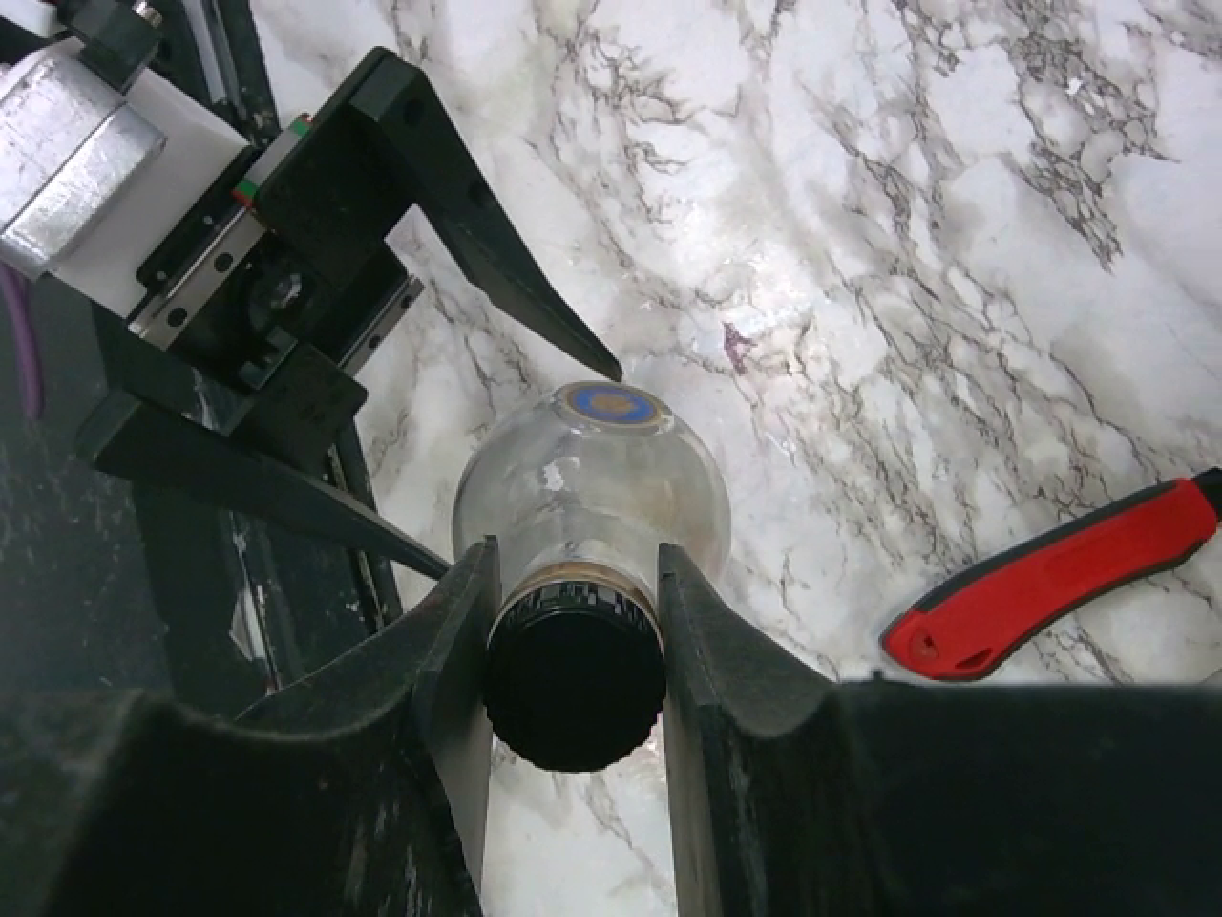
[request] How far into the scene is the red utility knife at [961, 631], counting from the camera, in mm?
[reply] 310 mm.
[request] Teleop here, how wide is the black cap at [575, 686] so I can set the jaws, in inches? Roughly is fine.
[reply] 1 in.
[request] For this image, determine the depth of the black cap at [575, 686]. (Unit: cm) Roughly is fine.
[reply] 11 cm.
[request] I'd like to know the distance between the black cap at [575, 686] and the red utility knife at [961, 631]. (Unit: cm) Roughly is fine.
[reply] 25 cm.
